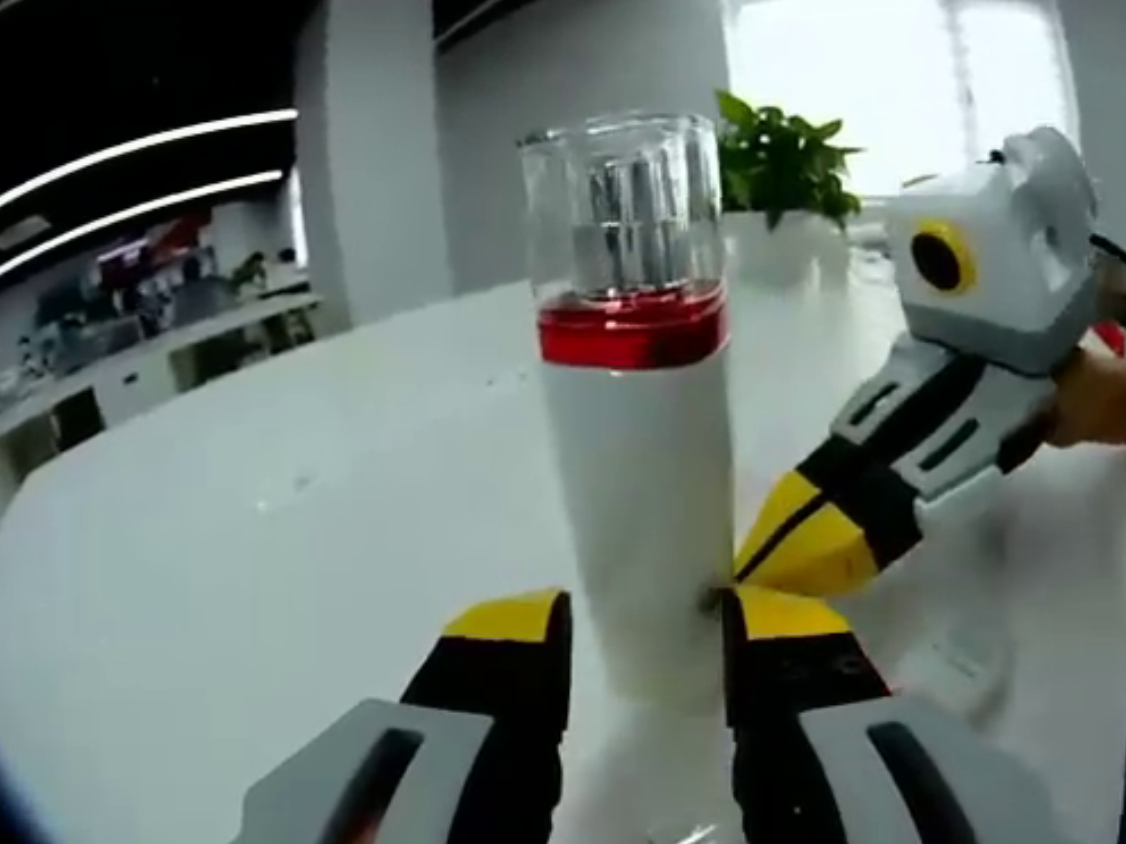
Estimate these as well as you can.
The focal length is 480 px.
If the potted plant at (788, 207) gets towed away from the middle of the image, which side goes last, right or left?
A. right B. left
B. left
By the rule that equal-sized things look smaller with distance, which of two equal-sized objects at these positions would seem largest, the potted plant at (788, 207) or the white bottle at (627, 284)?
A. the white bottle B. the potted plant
A. the white bottle
